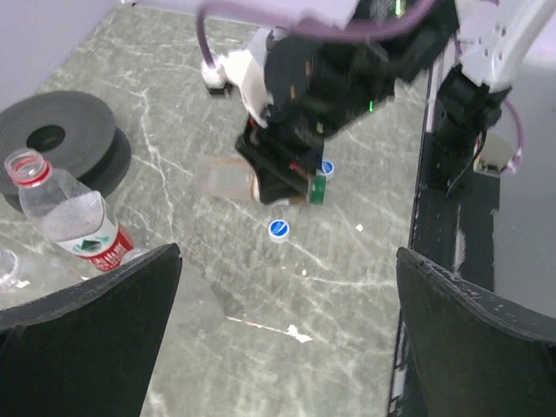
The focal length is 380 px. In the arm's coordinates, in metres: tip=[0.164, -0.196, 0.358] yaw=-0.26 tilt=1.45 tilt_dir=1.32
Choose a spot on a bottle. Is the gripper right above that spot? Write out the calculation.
Bottle: pixel (66, 210)
Where the gripper would land: (302, 383)
Error right in the picture ≈ -0.236 m
Error up in the picture ≈ 0.134 m
Picture right, in the arm's axes = (cos(yaw), sin(yaw)) = (cos(-0.26), sin(-0.26)) = (0.966, -0.257)
Picture up, in the arm's axes = (-sin(yaw), cos(yaw)) = (0.257, 0.966)
Move = error right · picture right + error up · picture up = -0.236 · (0.966, -0.257) + 0.134 · (0.257, 0.966) = (-0.194, 0.190) m
Goal = tip + move = (0.164, -0.196) + (-0.194, 0.190) = (-0.030, -0.006) m
Length of the move = √((-0.194)² + 0.190²) = 0.272 m
Lined up (within 0.02 m)? 0.272 ≥ 0.02, so no
